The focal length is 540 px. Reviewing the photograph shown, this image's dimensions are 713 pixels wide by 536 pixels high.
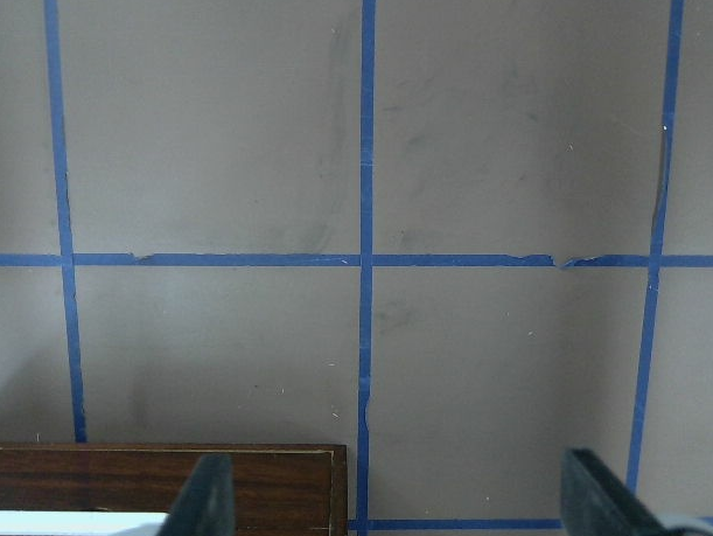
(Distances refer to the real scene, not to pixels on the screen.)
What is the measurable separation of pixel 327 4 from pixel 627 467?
46.3 centimetres

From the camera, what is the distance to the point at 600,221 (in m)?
0.437

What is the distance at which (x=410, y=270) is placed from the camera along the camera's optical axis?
0.444 m

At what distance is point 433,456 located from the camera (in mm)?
473

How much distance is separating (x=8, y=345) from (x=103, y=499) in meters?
0.164

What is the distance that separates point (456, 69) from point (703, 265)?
0.260 metres

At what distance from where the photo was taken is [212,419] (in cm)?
46.6

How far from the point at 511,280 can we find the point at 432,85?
0.556 ft

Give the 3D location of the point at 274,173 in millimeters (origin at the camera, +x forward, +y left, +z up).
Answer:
(429, 65, 75)

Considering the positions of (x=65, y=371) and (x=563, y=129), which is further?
(x=65, y=371)

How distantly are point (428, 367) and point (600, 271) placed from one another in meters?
0.162

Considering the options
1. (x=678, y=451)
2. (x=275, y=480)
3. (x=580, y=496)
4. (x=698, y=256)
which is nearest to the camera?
(x=580, y=496)

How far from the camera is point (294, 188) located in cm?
43.1

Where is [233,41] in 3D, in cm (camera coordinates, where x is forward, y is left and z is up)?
(41.1, 9.4, 17.4)

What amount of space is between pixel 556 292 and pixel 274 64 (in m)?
0.291

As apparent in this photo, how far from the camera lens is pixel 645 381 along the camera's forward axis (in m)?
0.462

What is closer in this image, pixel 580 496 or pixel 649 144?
pixel 580 496

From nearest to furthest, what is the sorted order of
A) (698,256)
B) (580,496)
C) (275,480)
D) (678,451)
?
(580,496) → (275,480) → (698,256) → (678,451)

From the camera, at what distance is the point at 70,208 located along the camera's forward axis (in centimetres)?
43.4

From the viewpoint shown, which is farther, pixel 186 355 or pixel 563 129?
pixel 186 355

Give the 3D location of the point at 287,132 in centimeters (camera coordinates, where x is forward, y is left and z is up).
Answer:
(42.4, 5.4, 10.7)

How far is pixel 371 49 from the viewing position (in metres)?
0.413

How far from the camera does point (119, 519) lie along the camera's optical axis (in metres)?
0.341
